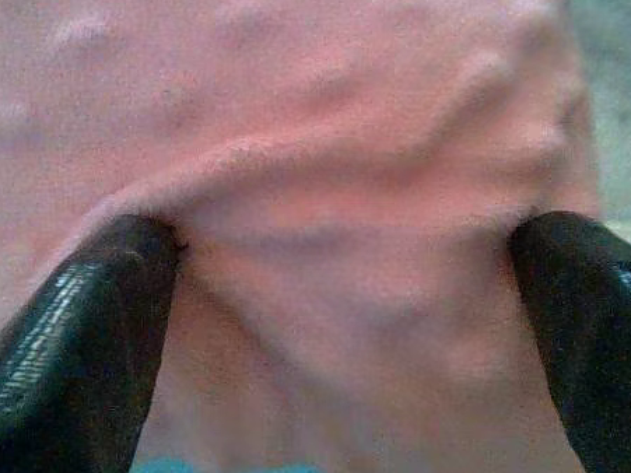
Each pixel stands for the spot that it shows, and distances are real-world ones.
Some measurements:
I'd like to know the distance between point (115, 372) and point (419, 469).
0.066 meters
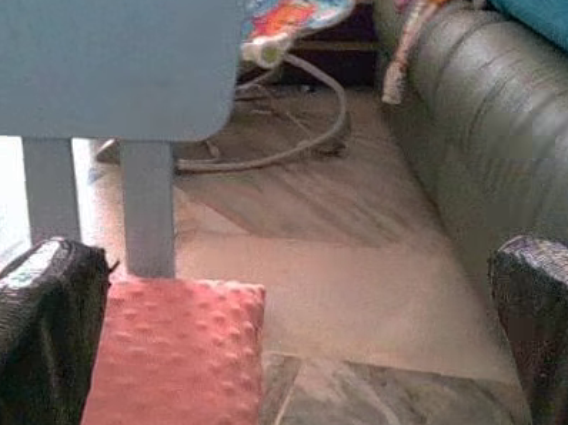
I'd like to know the distance between point (223, 23) and point (453, 90).
0.618 meters
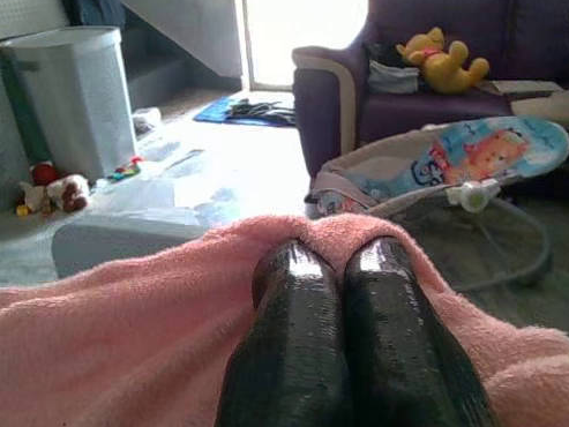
I'd like to know the distance between point (0, 315) and point (104, 357).
0.028 meters
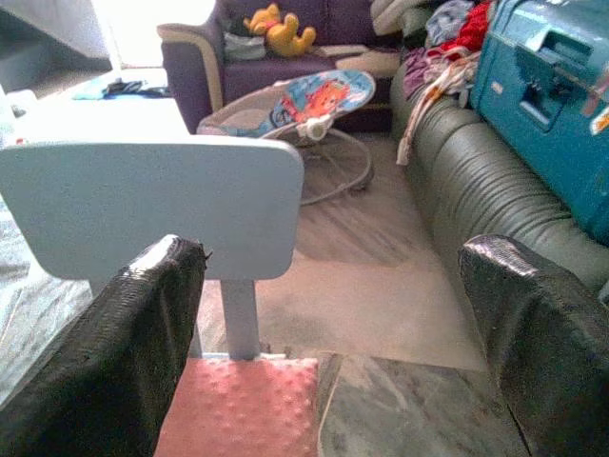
I'd like to know the distance between point (387, 400) and point (43, 242).
0.740 meters
